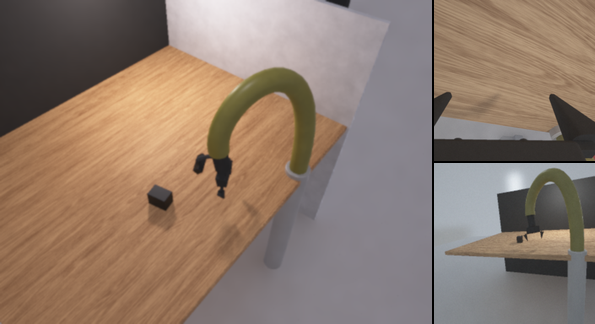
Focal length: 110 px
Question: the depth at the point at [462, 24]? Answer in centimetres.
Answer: Roughly 11 cm.

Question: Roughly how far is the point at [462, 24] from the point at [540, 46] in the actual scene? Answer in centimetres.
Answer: Roughly 9 cm.

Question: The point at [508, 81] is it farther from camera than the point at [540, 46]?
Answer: Yes.

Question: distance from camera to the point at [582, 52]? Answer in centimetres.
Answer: Roughly 14 cm.

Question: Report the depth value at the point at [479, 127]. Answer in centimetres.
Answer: Roughly 169 cm.

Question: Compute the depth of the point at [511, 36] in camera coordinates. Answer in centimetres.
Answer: Roughly 12 cm.

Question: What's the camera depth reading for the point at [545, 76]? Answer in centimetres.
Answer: Roughly 16 cm.

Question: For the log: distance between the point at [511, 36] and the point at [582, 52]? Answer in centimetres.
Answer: Roughly 9 cm.

